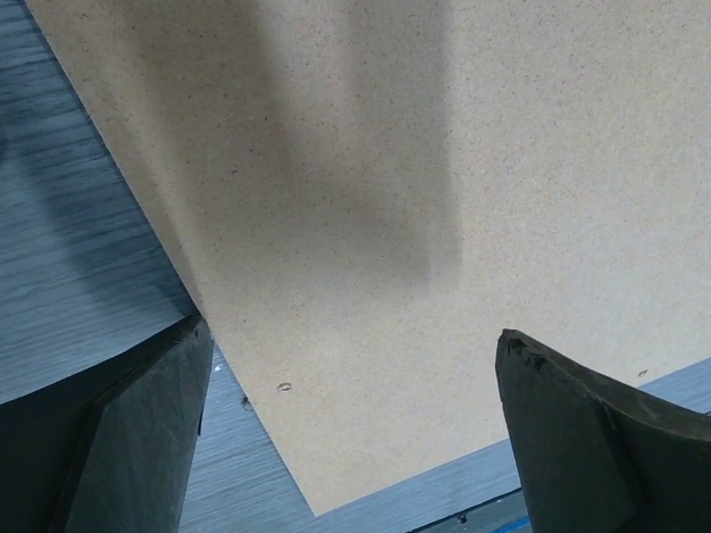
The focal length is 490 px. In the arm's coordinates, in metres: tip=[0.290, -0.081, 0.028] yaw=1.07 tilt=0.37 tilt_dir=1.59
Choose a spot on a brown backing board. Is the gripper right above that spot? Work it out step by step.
Brown backing board: at (431, 173)
Where the gripper would land: (340, 293)
Offset right in the image ≈ 0.028 m
Offset up in the image ≈ 0.040 m
Image right, in the arm's axes = (cos(yaw), sin(yaw)) = (cos(1.07), sin(1.07)) = (0.480, 0.877)
Image up, in the arm's axes = (-sin(yaw), cos(yaw)) = (-0.877, 0.480)
Move = offset right × image right + offset up × image up = 0.028 × (0.480, 0.877) + 0.040 × (-0.877, 0.480) = (-0.022, 0.044) m
Goal = tip + move = (0.290, -0.081) + (-0.022, 0.044) = (0.268, -0.037) m
Distance to move = √((-0.022)² + 0.044²) = 0.049 m
Lined up (within 0.02 m)? 0.049 ≥ 0.02, so no
